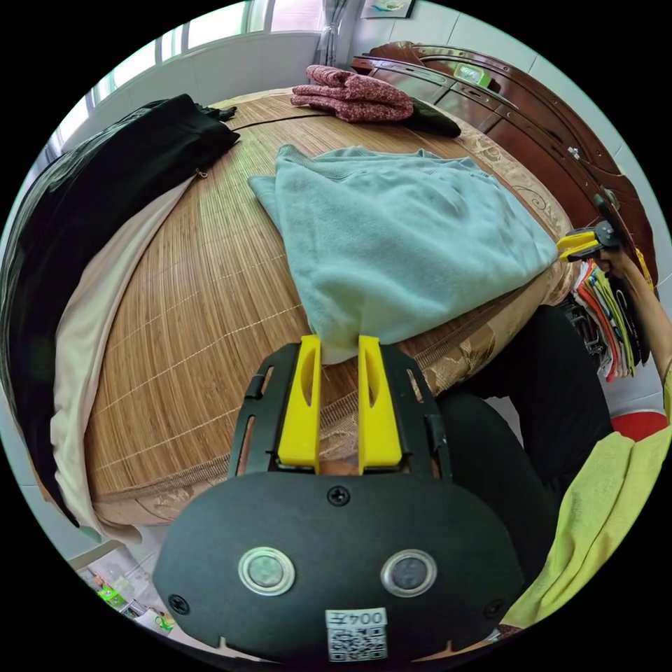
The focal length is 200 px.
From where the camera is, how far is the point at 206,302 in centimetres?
20.6

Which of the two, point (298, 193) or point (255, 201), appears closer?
point (298, 193)

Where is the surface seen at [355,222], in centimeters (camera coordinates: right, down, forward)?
(1.8, -12.4, 18.4)

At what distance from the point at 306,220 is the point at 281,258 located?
65mm

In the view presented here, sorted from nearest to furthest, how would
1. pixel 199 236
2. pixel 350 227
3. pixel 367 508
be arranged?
pixel 367 508
pixel 350 227
pixel 199 236

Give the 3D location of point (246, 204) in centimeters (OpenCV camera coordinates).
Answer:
(-15.0, -22.6, 25.9)

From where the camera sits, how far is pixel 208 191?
26.5 cm

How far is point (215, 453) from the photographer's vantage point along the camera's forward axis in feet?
0.531

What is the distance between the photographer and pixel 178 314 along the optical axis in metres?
0.199

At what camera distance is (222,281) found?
0.215 meters

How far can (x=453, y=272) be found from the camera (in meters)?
0.187

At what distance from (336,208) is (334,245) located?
5.2cm

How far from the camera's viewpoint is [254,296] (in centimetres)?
21.4

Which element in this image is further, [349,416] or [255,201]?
[255,201]

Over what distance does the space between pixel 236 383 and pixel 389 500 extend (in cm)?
18.3

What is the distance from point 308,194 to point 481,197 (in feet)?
1.172

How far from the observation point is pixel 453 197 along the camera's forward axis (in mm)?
247

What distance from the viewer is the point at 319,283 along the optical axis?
168 mm

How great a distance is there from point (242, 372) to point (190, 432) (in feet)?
0.304

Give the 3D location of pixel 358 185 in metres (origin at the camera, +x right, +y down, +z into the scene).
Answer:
(0.032, -0.241, 0.248)

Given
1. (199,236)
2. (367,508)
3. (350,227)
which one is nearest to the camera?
(367,508)

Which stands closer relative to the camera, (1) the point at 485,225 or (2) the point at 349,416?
(2) the point at 349,416

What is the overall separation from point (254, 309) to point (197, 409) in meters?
0.128
